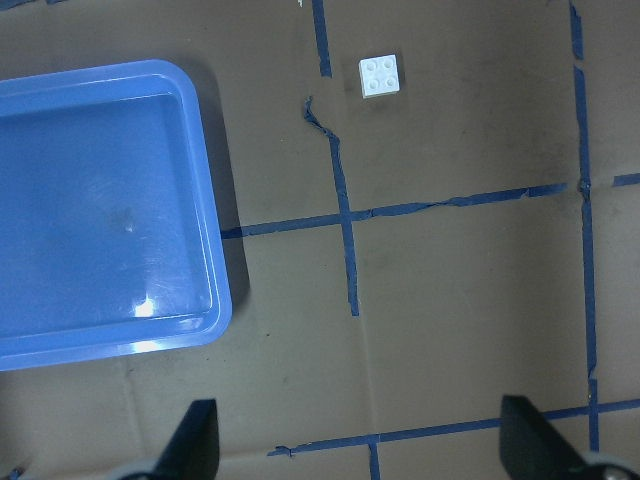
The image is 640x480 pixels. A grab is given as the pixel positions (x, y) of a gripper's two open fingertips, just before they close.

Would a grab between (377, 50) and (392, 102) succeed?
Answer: Yes

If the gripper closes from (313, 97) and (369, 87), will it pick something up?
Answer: No

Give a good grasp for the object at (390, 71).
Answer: [[349, 82], [406, 74]]

